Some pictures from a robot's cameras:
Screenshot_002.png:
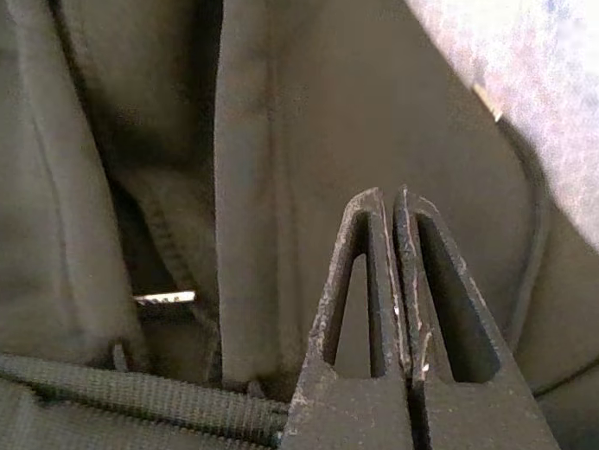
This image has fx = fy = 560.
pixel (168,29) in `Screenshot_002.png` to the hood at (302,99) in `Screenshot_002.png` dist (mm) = 50
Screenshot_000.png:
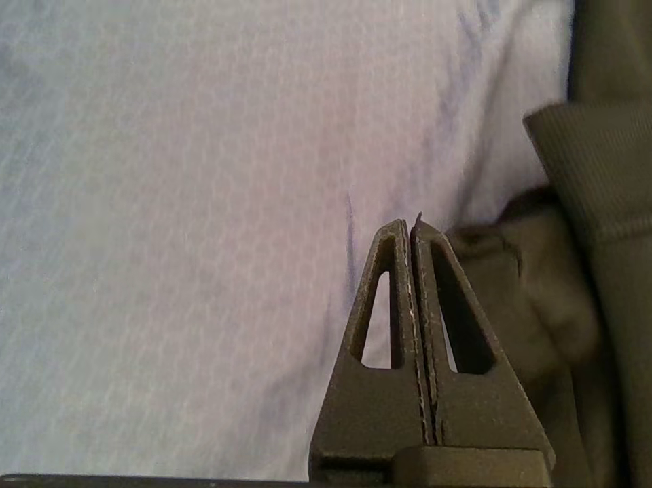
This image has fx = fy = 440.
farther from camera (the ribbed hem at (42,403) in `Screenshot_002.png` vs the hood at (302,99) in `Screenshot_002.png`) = hood
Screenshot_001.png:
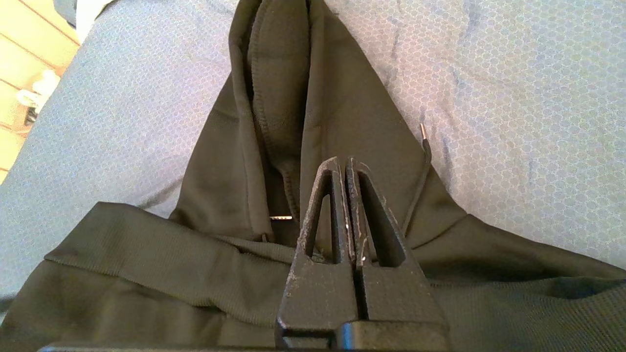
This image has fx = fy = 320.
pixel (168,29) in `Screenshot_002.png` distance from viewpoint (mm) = 187
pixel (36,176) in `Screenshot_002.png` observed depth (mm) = 190
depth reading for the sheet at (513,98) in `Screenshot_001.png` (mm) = 272
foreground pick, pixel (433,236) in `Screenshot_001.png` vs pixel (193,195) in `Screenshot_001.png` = pixel (433,236) in `Screenshot_001.png`
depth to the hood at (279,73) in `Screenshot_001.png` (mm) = 271
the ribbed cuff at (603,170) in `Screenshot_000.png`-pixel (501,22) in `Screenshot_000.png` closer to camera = ribbed cuff at (603,170) in `Screenshot_000.png`
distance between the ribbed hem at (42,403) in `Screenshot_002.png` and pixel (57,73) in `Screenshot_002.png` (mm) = 101
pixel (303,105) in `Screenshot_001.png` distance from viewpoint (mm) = 285
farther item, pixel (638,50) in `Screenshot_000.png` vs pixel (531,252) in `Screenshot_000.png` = pixel (638,50) in `Screenshot_000.png`
